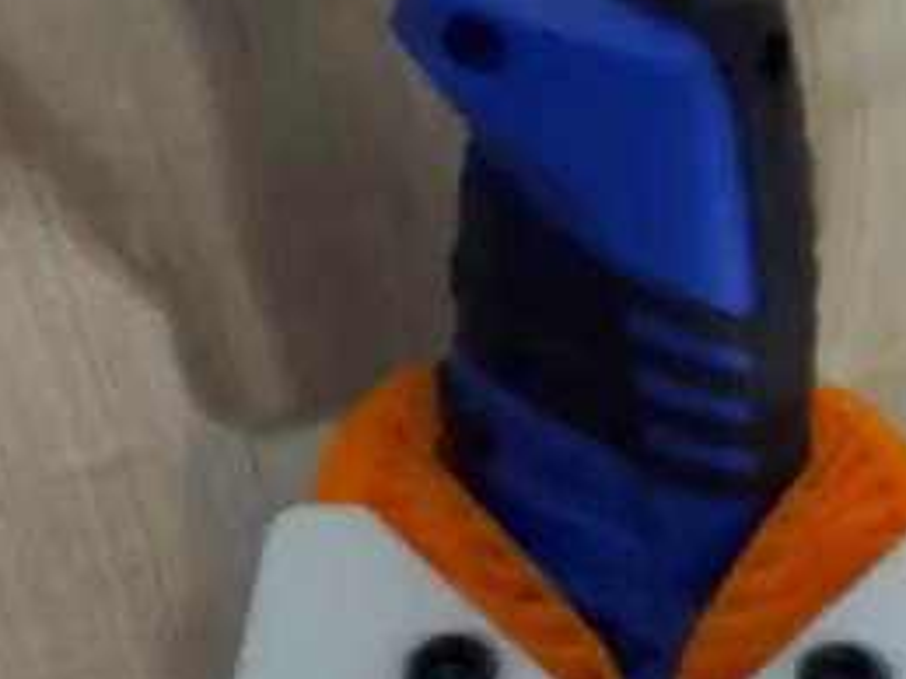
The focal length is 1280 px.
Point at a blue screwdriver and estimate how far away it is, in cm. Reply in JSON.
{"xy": [617, 243], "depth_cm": 15.0}
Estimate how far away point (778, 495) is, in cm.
16.6
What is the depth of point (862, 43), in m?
0.215
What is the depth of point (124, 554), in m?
0.216
